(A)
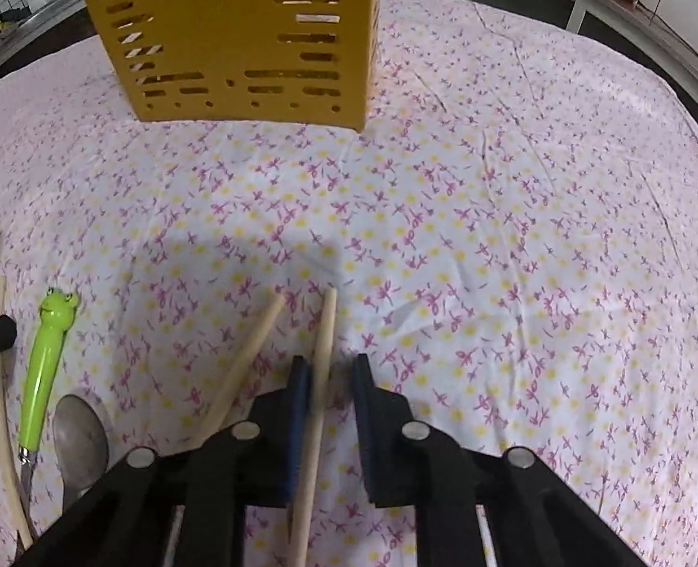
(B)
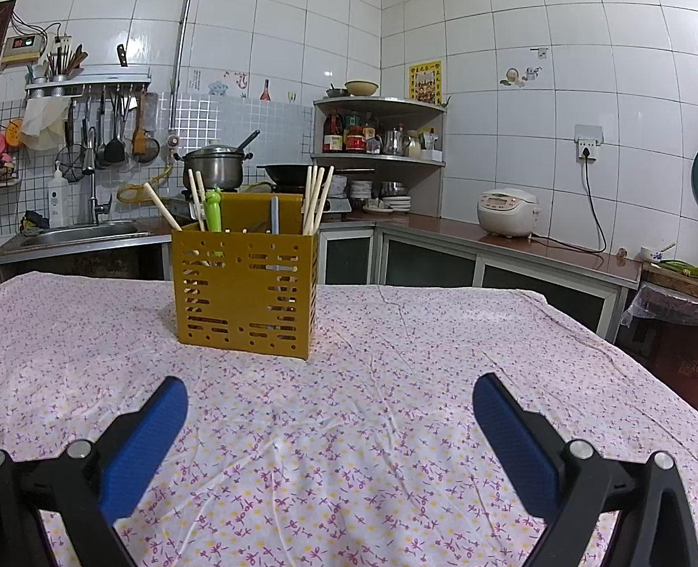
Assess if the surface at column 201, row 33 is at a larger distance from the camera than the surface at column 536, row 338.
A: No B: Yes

B: Yes

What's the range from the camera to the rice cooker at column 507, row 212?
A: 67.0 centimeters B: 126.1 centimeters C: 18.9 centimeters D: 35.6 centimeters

B: 126.1 centimeters

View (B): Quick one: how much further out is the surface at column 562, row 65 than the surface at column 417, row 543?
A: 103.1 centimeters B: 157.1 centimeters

A: 103.1 centimeters

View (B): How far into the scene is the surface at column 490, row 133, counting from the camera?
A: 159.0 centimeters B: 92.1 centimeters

A: 159.0 centimeters

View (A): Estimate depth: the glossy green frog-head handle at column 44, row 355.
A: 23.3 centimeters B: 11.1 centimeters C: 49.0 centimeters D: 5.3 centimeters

B: 11.1 centimeters

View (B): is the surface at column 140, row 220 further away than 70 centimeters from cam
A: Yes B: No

A: Yes

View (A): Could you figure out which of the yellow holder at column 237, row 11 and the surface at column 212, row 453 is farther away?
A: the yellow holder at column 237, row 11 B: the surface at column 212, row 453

A: the yellow holder at column 237, row 11

